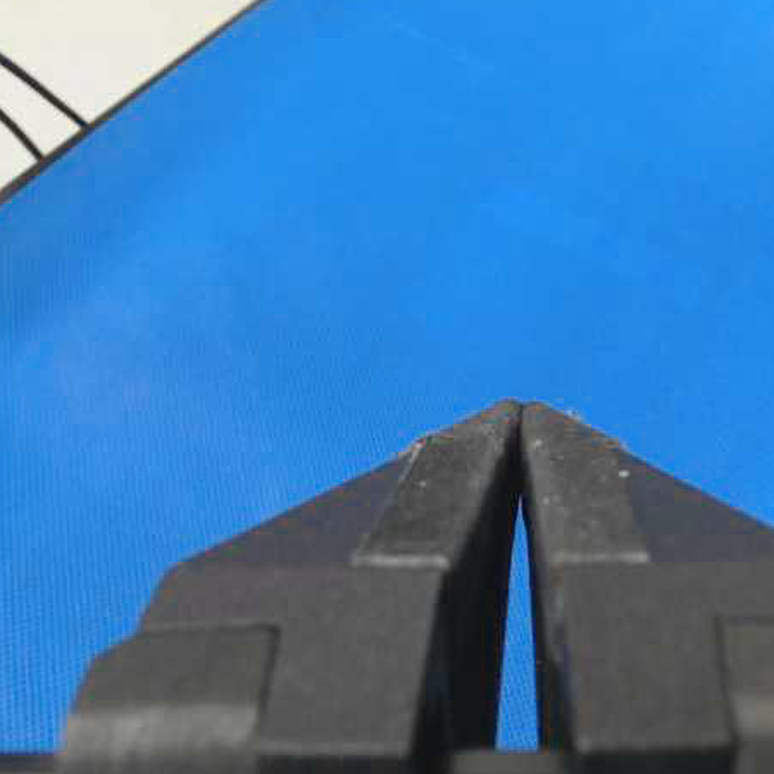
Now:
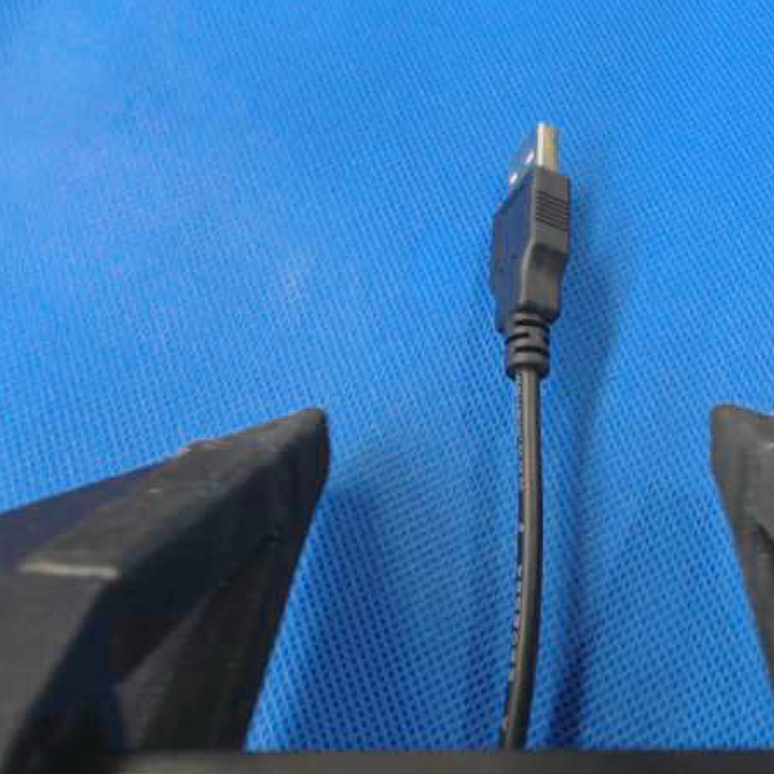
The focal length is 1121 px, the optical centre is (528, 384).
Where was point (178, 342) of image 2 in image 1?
[175, 534]
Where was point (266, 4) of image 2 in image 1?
[286, 299]
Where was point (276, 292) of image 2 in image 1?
[254, 510]
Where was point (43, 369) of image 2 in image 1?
[71, 537]
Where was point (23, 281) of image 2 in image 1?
[68, 469]
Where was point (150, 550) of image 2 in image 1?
on the gripper
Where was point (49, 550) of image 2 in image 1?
on the gripper
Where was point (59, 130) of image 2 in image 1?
[116, 363]
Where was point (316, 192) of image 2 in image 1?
[297, 443]
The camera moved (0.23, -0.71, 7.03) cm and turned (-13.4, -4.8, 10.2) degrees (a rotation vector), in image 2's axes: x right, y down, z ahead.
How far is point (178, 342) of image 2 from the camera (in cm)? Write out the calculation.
Same point in image 1: (175, 534)
Lens distortion: small
Corrected for the turn = (175, 534) rotated by (13.4, 4.8, -10.2) degrees = (286, 322)
Parallax in x = 286 - 178 = 108 px
Pixels from centre = 286 - 528 = -242 px
Depth = (focal length * move right - pixels from centre * move ahead) / parallax = (1121 * 0.23 - (-242) * 7.03) / 108 = (257.83 - (-1701.26)) / 108 = 1959.09 / 108 = 18.1 cm
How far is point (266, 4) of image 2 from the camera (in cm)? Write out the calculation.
Same point in image 1: (286, 299)
Lens distortion: small
Corrected for the turn = (286, 299) rotated by (13.4, 4.8, -10.2) degrees = (339, 68)
Parallax in x = 339 - 266 = 73 px
Pixels from centre = 339 - 528 = -189 px
Depth = (focal length * move right - pixels from centre * move ahead) / parallax = (1121 * 0.23 - (-189) * 7.03) / 73 = (257.83 - (-1328.67)) / 73 = 1586.5 / 73 = 21.7 cm
